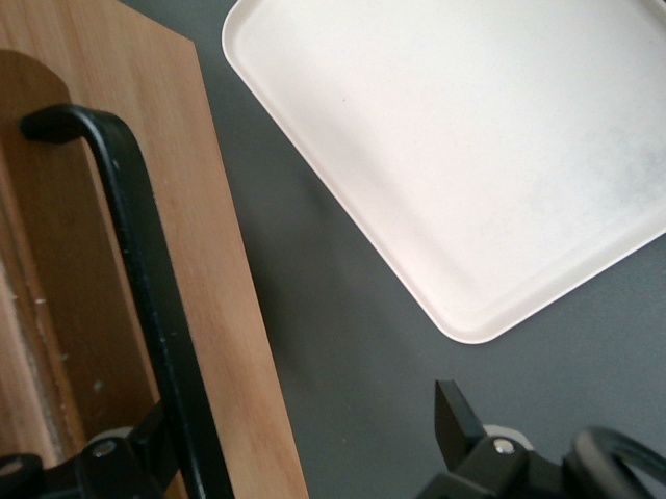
Input: Estimate the distance between the camera and pixel column 540, row 138. [mm] Roughly is fine.
Output: The camera sees pixel column 540, row 138 at a depth of 317 mm.
Input: Camera distance of pixel column 41, row 463, in mm? Roughly is fine.
Output: The range from the camera to pixel column 41, row 463 is 92 mm.
Input: What's the camera's distance to pixel column 327, row 127, in mm? Roughly is fine.
Output: From the look of it, pixel column 327, row 127 is 371 mm from the camera.
Input: Who's closer to the camera, pixel column 493, row 134 or pixel column 18, row 29?
Output: Between pixel column 493, row 134 and pixel column 18, row 29, the one that comes first in depth is pixel column 18, row 29.
Input: How far does pixel column 612, row 41 lie from the point of view of this shot, in mm? Roughly is fine.
Output: The scene depth at pixel column 612, row 41 is 292 mm.
Input: What distance separates pixel column 41, row 463 from pixel column 540, row 138, in mm? Roughly is fine.
Output: Measured point to point, pixel column 41, row 463 and pixel column 540, row 138 are 350 mm apart.
Input: So how far away from us is pixel column 296, row 121 in this picture, in mm? Roughly is fine.
Output: The picture puts pixel column 296, row 121 at a depth of 380 mm.
Input: how far is pixel column 327, row 127 from pixel column 296, row 121 in real life
[mm] Roughly is fine.
Output: The distance from pixel column 296, row 121 to pixel column 327, row 127 is 32 mm.
